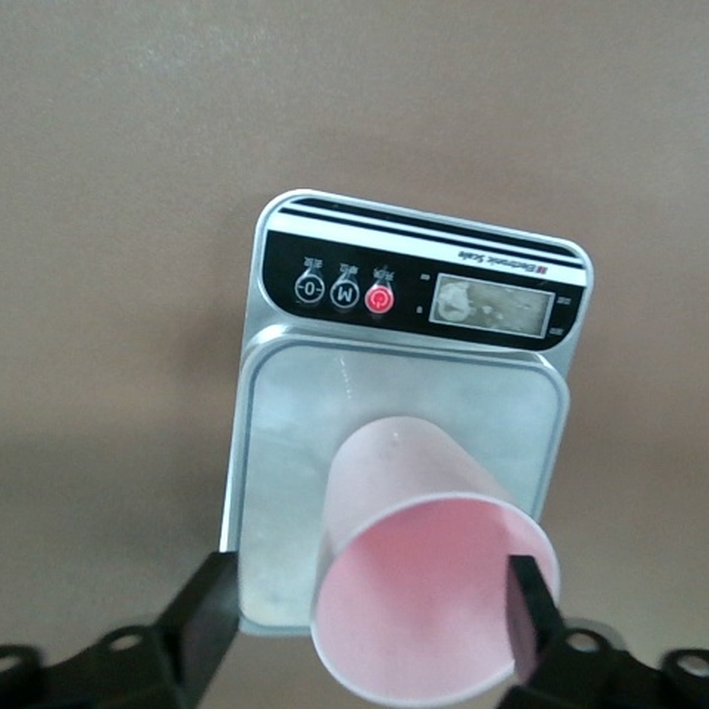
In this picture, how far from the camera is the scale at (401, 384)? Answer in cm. 24.4 centimeters.
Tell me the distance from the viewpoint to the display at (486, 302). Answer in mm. 251 millimeters.
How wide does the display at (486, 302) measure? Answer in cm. 2.1 centimeters.
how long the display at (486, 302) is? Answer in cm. 5.3 centimeters.
